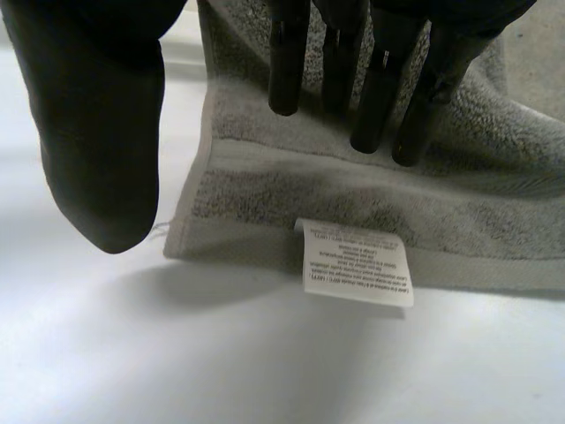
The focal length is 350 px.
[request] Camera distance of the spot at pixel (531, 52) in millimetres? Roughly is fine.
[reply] 609 millimetres
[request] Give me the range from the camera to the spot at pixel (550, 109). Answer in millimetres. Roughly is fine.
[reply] 598 millimetres
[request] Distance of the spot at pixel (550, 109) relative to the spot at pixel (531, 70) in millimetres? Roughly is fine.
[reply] 80 millimetres
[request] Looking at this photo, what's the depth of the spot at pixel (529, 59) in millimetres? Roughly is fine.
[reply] 613 millimetres
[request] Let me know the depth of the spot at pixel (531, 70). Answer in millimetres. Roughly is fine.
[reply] 613 millimetres
